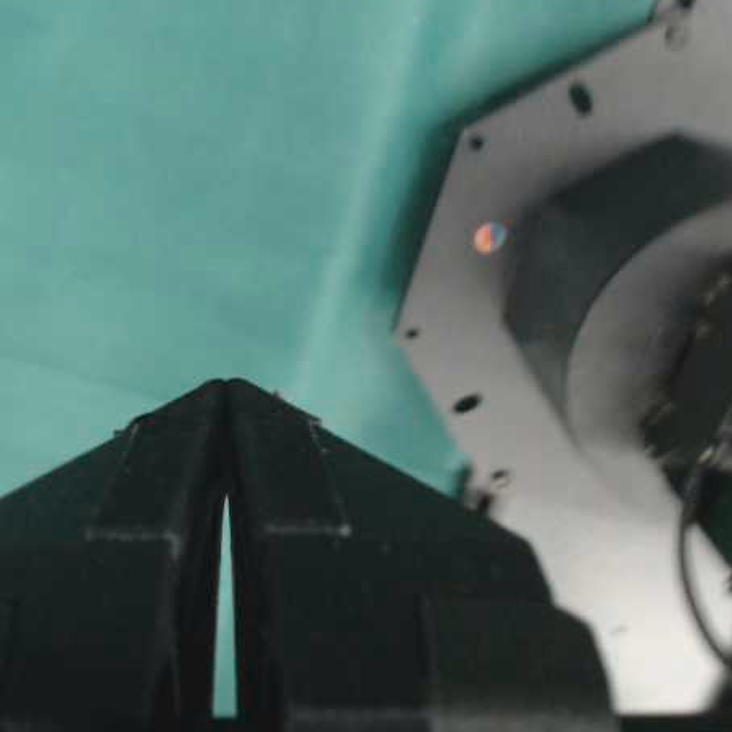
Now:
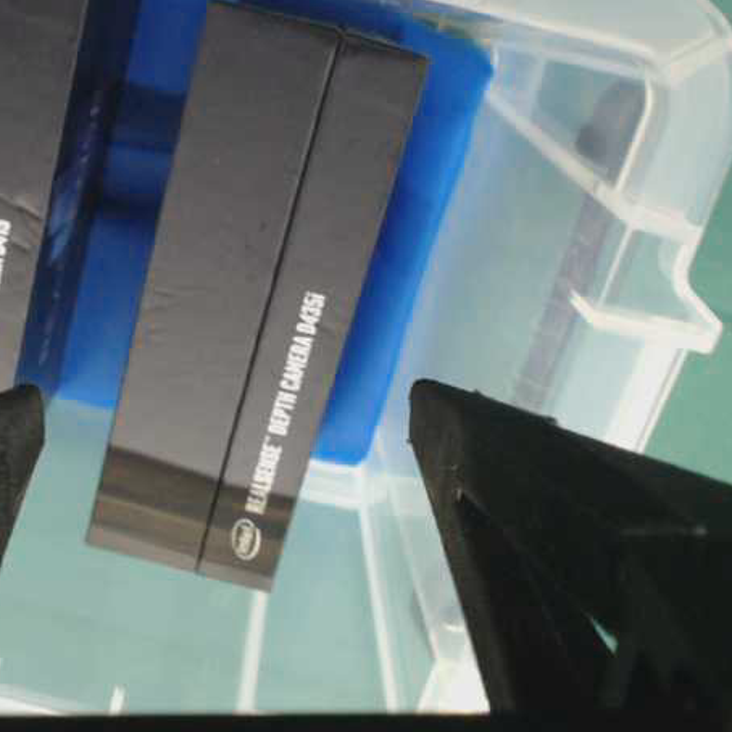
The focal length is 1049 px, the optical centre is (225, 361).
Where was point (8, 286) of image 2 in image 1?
out of view
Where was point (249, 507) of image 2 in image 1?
out of view
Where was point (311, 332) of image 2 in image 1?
out of view
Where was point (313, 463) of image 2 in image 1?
out of view
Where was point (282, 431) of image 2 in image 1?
out of view
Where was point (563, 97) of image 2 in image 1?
out of view
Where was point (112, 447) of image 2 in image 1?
out of view
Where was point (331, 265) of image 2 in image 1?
out of view
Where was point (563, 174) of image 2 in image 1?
out of view
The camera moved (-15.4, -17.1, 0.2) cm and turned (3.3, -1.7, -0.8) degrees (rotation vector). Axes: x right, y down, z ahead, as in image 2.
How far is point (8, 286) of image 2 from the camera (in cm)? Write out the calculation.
In image 1: out of view, so can't triangulate
Depth by eye ~ 25.7 cm
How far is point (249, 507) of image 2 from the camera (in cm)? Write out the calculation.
In image 1: out of view, so can't triangulate
Depth by eye ~ 27.3 cm
